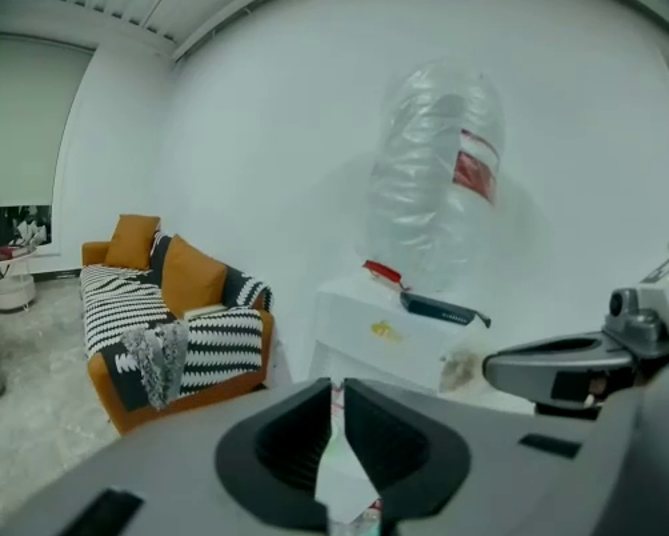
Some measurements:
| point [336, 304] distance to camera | 34 centimeters. |
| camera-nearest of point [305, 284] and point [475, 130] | Point [475, 130]. |
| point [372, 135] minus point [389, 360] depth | 32 centimeters. |
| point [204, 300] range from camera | 78 centimeters. |
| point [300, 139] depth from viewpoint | 76 centimeters. |
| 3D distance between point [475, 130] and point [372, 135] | 44 centimeters. |
